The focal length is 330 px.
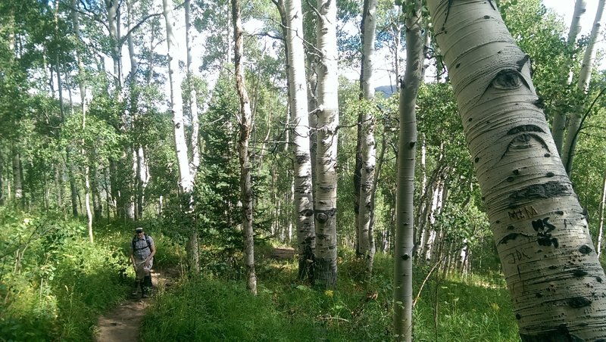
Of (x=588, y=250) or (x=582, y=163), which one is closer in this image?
(x=588, y=250)

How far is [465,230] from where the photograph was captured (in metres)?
5.90

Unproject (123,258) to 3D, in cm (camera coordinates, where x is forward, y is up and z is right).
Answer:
(807, -215, -439)

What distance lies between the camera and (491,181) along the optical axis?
42.7 inches

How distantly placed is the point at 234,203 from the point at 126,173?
830 centimetres

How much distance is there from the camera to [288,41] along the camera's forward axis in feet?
21.1

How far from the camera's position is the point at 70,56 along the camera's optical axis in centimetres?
1306

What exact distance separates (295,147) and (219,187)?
10.8 feet

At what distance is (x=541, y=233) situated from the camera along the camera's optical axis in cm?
95

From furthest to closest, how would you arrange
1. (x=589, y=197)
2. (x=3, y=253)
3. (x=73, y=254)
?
(x=589, y=197), (x=73, y=254), (x=3, y=253)

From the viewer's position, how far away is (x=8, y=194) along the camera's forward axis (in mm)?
20406

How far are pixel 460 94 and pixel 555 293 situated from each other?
0.71 meters

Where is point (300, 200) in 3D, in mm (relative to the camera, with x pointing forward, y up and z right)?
(6570, -582, -53)

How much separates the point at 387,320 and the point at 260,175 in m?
6.36

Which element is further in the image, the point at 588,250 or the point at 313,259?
the point at 313,259

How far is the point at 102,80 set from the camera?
39.5ft

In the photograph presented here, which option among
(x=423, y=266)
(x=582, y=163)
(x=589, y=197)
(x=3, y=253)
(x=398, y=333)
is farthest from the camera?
(x=589, y=197)

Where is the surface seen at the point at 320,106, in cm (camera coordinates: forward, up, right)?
(618, 122, 33)

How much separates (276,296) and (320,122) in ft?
11.0

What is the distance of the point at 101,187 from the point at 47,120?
12.0ft

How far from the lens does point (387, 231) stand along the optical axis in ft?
93.7

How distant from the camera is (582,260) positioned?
3.03ft

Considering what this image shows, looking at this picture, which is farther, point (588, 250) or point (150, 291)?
point (150, 291)
